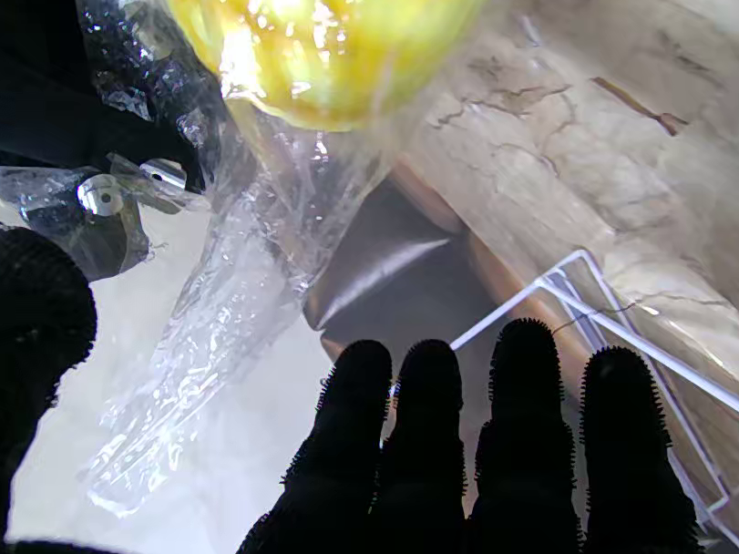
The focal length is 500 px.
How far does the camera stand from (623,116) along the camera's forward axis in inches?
6.14

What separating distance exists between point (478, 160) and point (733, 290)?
0.717 ft

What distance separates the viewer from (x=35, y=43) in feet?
0.538

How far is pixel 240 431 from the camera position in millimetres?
551

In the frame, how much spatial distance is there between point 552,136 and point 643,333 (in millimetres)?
129

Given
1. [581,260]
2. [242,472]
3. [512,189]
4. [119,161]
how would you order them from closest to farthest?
[119,161], [581,260], [512,189], [242,472]

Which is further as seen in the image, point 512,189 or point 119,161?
point 512,189

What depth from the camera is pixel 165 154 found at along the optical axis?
0.172m

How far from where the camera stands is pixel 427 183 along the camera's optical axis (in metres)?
0.642

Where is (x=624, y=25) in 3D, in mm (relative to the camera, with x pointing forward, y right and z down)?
(131, 70, -68)

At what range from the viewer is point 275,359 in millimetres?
581

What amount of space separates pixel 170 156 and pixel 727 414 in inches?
11.54

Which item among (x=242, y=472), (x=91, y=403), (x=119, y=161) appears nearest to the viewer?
(x=119, y=161)

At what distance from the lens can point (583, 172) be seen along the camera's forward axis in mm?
205

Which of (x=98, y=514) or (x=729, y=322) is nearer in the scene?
(x=729, y=322)

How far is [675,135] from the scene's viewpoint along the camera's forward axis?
0.138 metres

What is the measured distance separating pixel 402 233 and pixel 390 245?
2.4 centimetres

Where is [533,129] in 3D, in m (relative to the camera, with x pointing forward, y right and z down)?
(0.228, 0.077, -0.068)

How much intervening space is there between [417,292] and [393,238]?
0.300 ft

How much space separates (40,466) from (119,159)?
0.604 m

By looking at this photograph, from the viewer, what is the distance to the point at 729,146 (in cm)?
12.2

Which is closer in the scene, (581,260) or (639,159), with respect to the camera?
(639,159)

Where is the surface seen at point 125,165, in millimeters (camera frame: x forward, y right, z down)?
(163, -76, -35)
